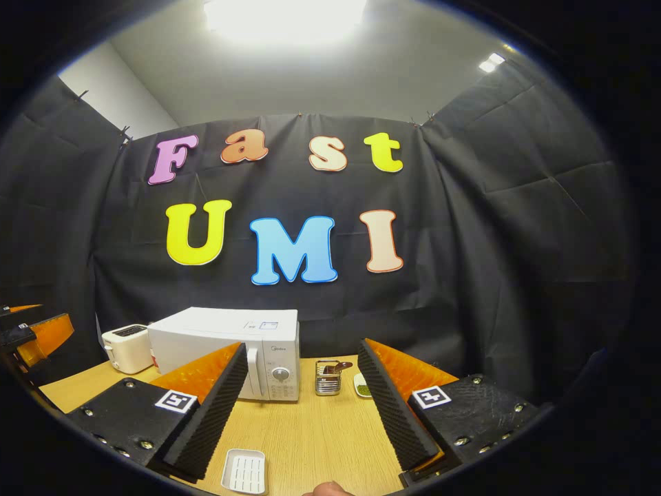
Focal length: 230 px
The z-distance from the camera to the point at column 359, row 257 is 909 mm.
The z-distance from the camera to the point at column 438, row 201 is 972 mm.
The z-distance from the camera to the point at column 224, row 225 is 848 mm.
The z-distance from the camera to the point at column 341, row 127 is 1073 mm.
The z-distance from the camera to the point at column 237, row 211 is 870 mm.
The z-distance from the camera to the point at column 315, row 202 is 935 mm.
